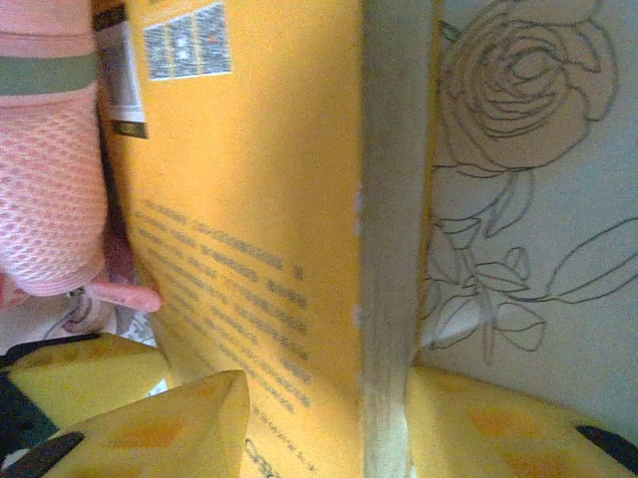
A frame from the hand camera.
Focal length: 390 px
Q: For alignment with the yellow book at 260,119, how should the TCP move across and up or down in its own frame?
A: 0.014 m left, 0.060 m up.
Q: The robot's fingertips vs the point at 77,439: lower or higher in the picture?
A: Higher.
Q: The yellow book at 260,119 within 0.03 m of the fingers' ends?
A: No.
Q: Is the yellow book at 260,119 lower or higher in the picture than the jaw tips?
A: Higher.
